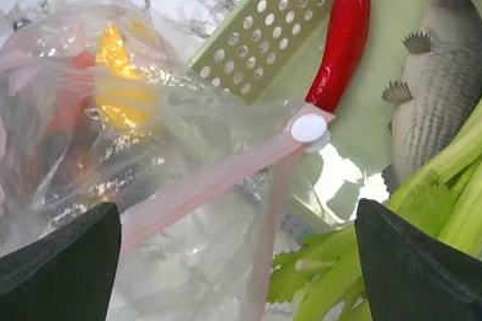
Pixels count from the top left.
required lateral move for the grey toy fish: right
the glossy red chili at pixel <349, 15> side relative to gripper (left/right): right
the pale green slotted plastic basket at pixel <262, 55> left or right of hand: right
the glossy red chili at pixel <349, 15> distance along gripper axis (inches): 8.5
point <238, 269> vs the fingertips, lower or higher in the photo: lower
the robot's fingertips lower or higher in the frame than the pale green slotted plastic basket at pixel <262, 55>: lower
